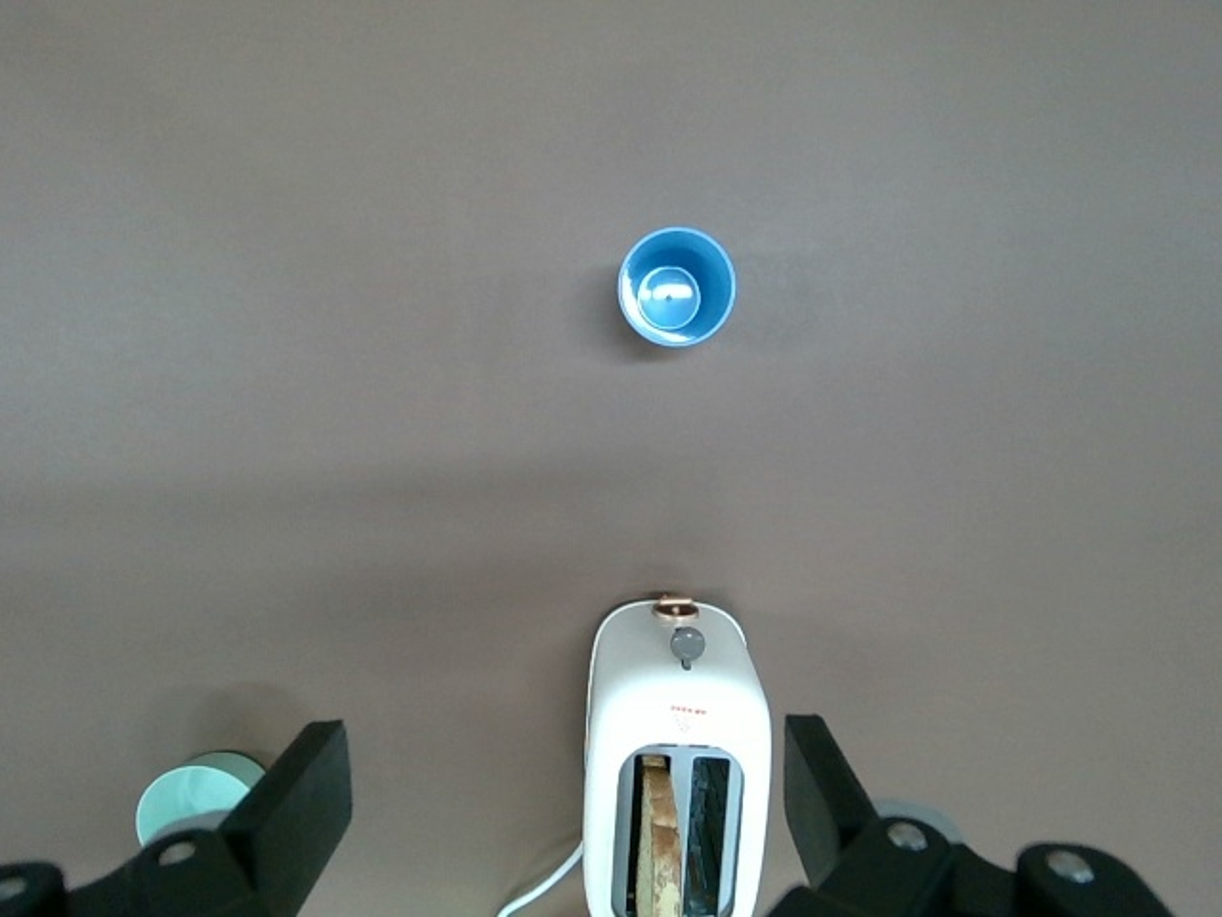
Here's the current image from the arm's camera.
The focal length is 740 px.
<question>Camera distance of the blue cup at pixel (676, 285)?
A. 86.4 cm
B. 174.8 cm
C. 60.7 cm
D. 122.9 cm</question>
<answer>C. 60.7 cm</answer>
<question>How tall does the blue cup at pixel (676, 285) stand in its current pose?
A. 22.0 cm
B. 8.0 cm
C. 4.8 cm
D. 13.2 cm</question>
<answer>B. 8.0 cm</answer>
